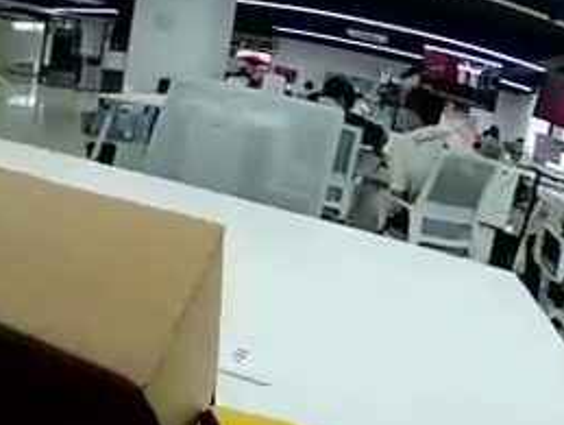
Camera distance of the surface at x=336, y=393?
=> 42.1 centimetres
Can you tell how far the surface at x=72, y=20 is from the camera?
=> 467.7 centimetres
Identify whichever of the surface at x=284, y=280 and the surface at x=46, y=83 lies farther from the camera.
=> The surface at x=46, y=83
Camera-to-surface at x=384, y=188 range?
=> 273.9 centimetres
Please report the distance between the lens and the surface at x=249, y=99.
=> 111.7 centimetres
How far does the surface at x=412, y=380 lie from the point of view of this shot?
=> 47.0 centimetres
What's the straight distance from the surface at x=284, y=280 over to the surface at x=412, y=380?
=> 24.9 centimetres
